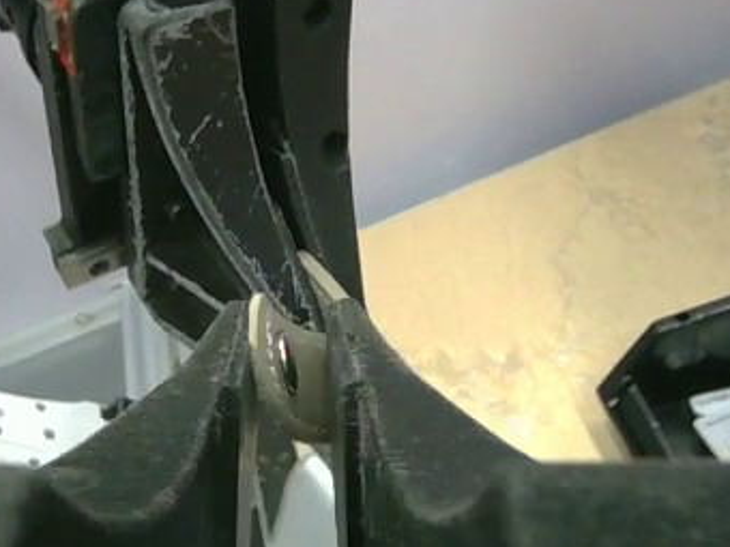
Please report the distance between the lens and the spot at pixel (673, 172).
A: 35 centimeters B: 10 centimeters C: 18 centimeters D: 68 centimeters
D

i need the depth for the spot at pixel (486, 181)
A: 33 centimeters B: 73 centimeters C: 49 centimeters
B

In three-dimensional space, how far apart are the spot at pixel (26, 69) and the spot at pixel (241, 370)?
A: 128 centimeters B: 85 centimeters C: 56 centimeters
C

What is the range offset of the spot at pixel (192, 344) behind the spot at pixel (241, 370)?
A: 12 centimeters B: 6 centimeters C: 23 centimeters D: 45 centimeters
A

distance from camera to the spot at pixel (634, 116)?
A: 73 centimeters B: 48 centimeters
A

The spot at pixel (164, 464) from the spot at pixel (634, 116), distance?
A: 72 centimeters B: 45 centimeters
A

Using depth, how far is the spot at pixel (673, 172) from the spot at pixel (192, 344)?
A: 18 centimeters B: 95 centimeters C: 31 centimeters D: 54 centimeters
D

